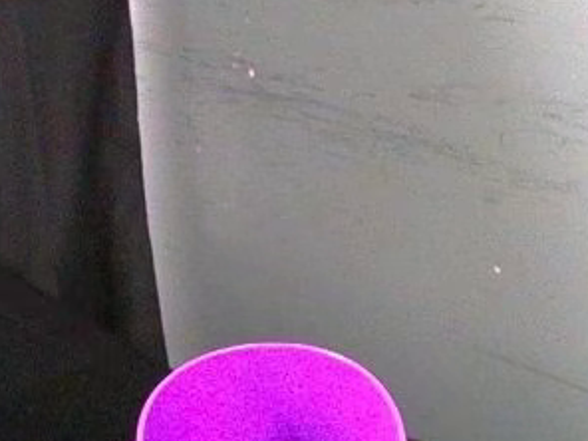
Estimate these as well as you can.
Input: What's the camera depth reading for pixel (503,72)?
1) 402 millimetres
2) 705 millimetres
3) 230 millimetres
Output: 2)
Input: whether pixel (205,382) is farther from the viewer than pixel (471,20)
1) Yes
2) No
Output: 2)
Input: Length of the straight line joining pixel (565,289) and pixel (138,46)?
1) 164 millimetres
2) 312 millimetres
3) 592 millimetres
4) 86 millimetres
Output: 3)
Input: From the camera's point of view, which is nearer: pixel (565,289) or pixel (388,334)?
1) pixel (388,334)
2) pixel (565,289)
Output: 2)
